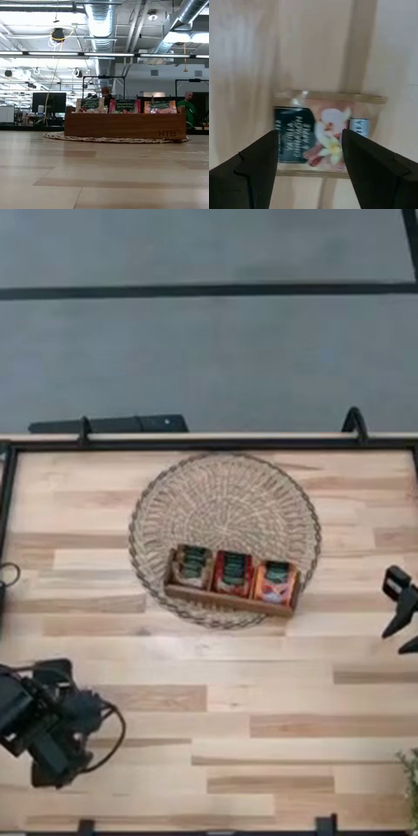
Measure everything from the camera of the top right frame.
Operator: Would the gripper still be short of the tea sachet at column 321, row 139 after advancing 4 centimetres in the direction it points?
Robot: Nope
